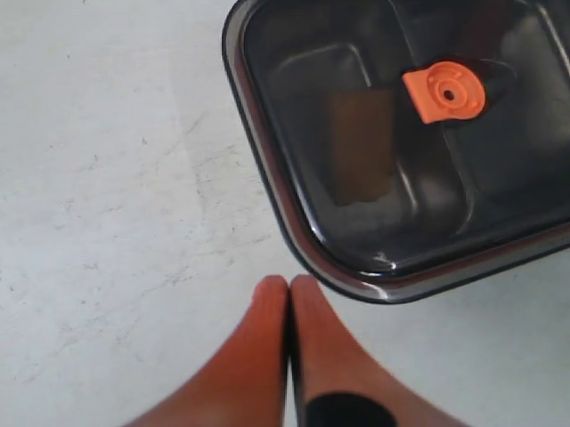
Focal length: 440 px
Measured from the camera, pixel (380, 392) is 0.07 meters away.
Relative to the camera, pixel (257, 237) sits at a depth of 0.25 meters.
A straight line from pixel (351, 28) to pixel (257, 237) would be 0.13 meters long.
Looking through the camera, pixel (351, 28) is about 0.25 meters away.
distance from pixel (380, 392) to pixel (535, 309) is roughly 0.24 meters
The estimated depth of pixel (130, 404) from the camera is 0.24 meters.
